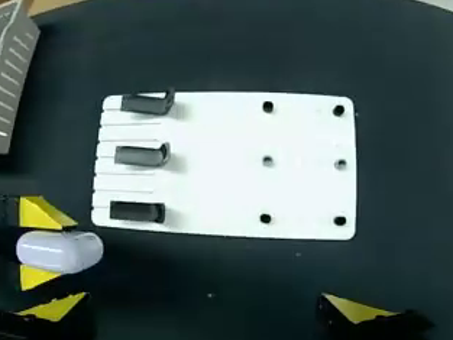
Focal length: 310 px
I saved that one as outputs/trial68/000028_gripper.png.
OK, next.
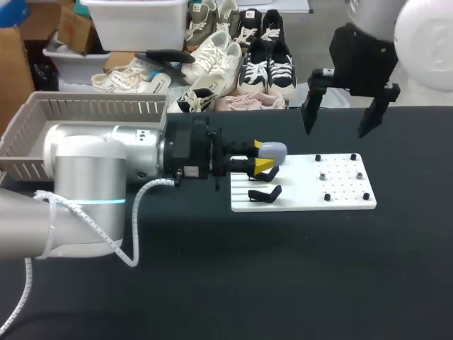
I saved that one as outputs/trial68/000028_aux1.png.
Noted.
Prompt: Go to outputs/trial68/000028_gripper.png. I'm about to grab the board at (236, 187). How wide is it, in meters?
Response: 0.161

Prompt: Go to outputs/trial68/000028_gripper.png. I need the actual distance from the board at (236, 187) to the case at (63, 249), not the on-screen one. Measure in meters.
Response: 0.204

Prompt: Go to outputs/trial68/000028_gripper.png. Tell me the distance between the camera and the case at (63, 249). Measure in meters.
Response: 0.159

